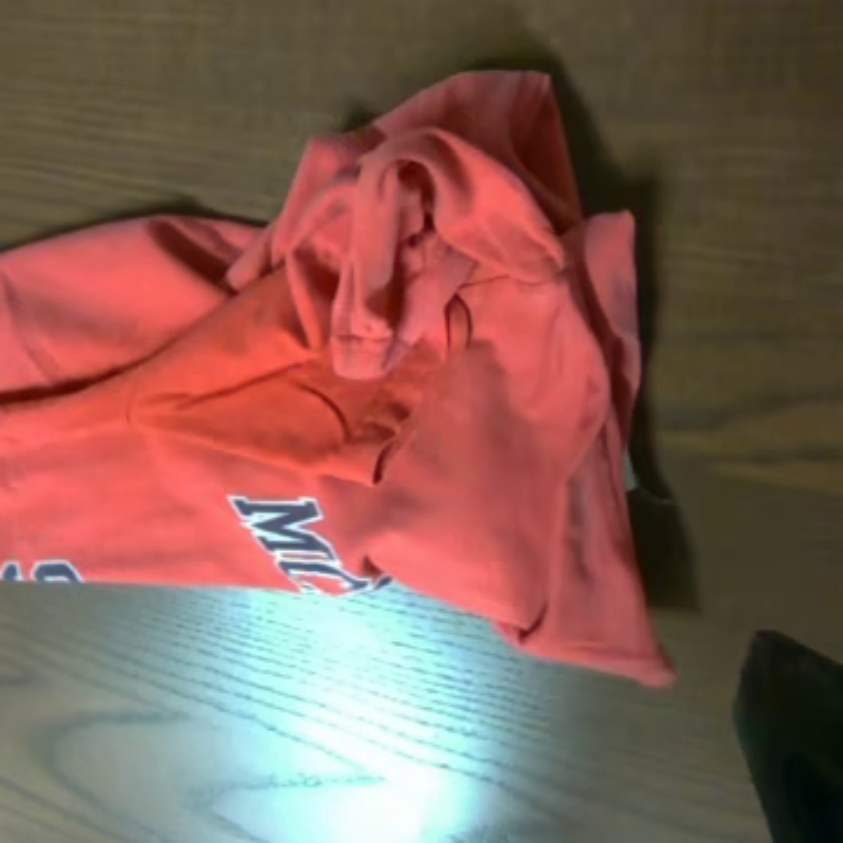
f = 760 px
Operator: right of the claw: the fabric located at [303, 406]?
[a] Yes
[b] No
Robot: [b]
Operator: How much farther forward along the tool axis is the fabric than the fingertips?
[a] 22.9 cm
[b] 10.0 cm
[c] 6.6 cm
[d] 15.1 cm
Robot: [a]
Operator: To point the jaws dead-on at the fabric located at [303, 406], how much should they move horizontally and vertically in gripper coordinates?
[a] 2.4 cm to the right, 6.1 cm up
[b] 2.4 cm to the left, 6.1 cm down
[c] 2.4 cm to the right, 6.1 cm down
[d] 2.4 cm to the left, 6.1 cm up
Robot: [b]
